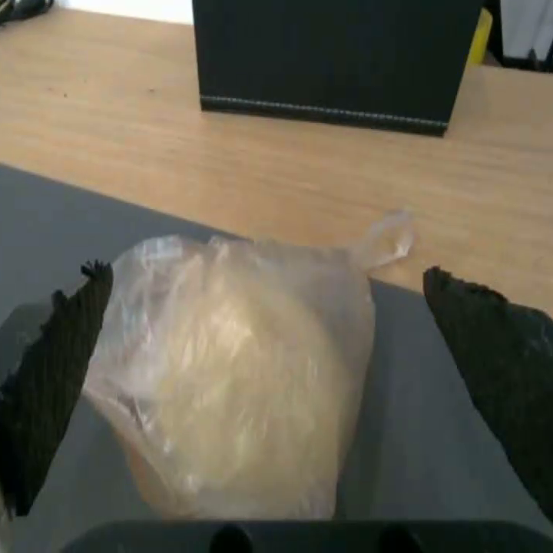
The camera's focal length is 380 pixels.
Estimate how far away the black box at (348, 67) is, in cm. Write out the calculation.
Real span ≈ 19.4 cm
Edges: (197, 67), (465, 67)
Span in the image = 465 - 197 = 268 px
Distance from the camera = focal length · real span / span in the image = 380 · 19.4 / 268 = 27.5 cm
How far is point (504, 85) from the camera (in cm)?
32.5
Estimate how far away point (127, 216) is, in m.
0.244
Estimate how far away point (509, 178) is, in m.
0.249
